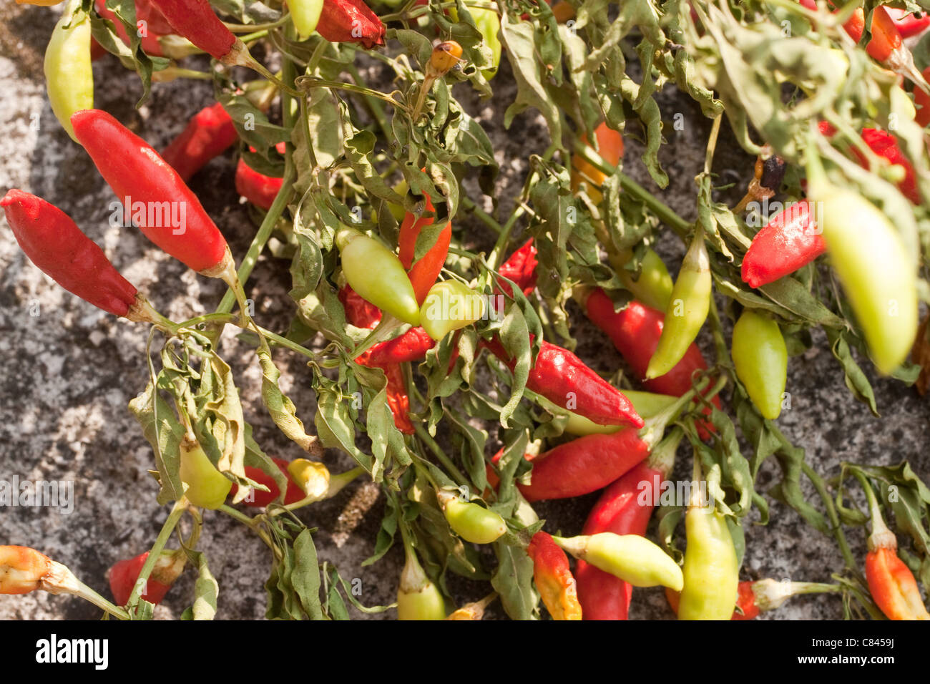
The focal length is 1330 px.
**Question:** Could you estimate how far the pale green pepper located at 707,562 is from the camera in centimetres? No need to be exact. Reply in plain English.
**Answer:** It's roughly 39 centimeters from the lens.

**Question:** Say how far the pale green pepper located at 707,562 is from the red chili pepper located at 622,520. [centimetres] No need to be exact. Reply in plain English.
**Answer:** That's roughly 3 centimeters.

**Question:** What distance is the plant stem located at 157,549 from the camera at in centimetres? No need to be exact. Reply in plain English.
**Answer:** About 36 centimeters.

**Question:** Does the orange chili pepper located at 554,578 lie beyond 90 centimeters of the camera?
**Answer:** nope

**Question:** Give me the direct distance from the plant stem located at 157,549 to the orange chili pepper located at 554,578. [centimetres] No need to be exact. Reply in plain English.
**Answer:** The distance is about 11 centimeters.

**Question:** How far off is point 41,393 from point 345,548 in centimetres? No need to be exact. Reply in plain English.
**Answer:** Around 11 centimeters, point to point.

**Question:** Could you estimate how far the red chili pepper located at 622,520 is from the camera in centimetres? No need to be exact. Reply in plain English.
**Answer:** The red chili pepper located at 622,520 sits about 41 centimeters away.

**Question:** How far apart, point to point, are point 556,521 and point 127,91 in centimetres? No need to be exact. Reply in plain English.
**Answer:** Straight line: 20 centimeters.

